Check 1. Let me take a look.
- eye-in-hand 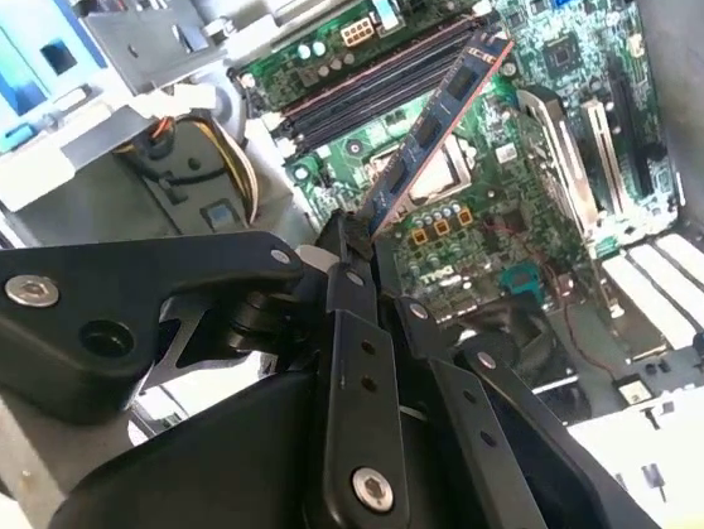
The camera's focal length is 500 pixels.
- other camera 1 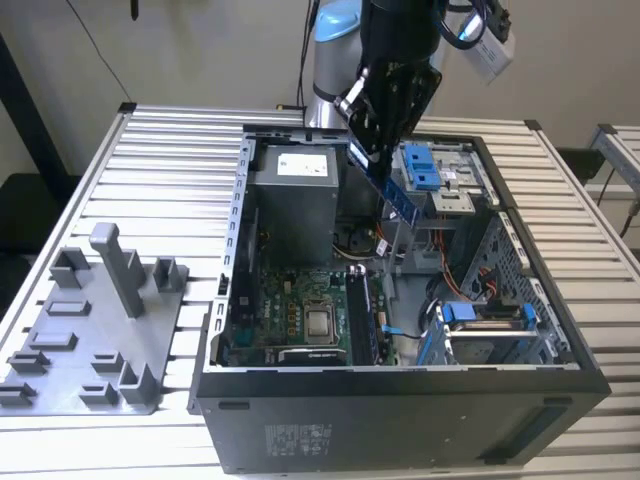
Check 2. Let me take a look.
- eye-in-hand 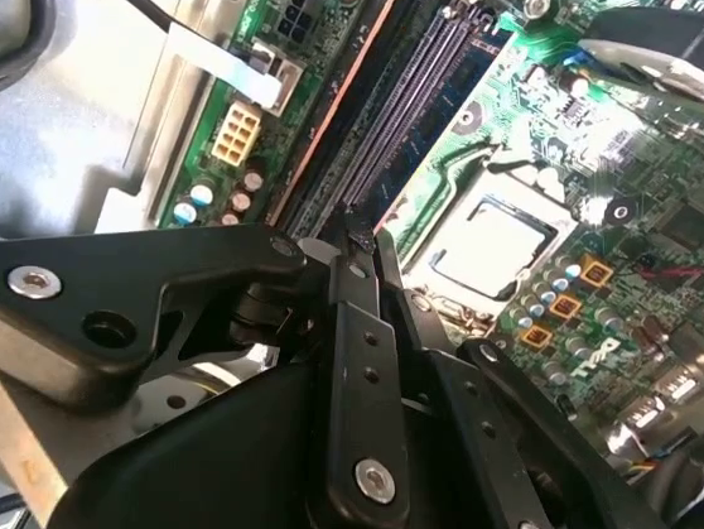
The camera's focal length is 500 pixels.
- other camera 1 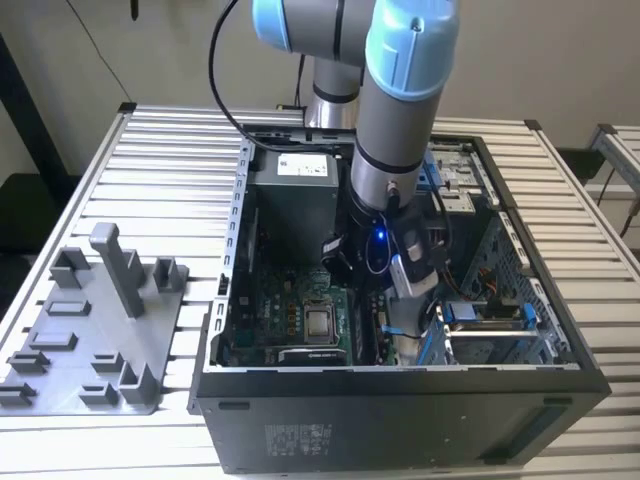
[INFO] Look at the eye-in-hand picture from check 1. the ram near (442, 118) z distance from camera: 14.9 cm
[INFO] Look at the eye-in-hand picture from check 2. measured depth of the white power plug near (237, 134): 16.1 cm
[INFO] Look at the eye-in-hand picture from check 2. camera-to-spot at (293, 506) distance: 6.2 cm
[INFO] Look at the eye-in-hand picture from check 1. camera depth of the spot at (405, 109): 34.3 cm
